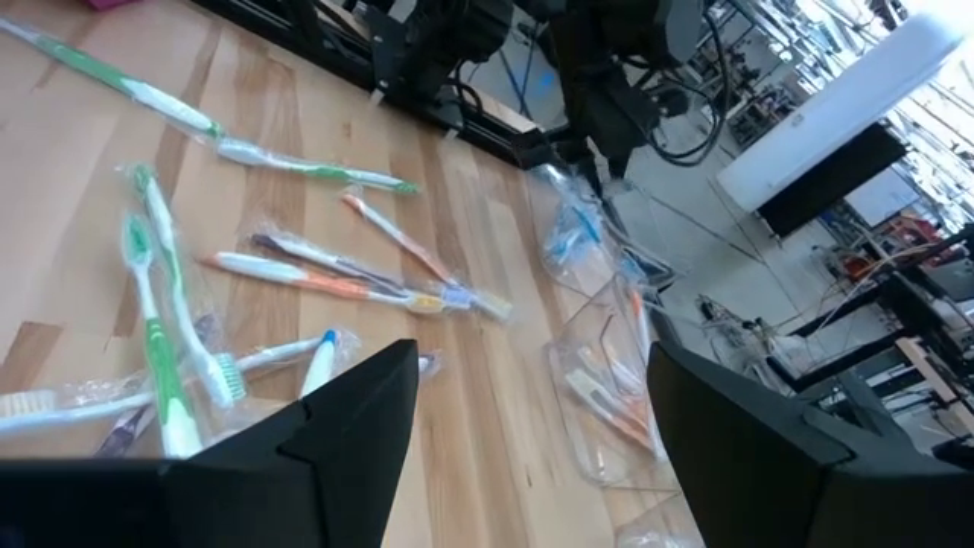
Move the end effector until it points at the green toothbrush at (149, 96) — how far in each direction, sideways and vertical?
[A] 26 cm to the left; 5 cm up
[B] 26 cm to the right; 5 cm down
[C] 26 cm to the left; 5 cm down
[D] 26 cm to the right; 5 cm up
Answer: A
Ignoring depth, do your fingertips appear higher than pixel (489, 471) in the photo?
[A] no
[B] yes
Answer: B
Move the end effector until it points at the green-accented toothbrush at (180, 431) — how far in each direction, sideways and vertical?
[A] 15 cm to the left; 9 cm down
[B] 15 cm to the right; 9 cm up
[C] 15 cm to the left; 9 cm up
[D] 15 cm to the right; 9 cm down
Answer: A
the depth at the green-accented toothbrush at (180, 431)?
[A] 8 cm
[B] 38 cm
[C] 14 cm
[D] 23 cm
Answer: D
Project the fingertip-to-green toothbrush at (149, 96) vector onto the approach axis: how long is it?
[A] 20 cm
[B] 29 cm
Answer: B
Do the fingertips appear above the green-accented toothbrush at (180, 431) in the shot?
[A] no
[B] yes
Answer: B
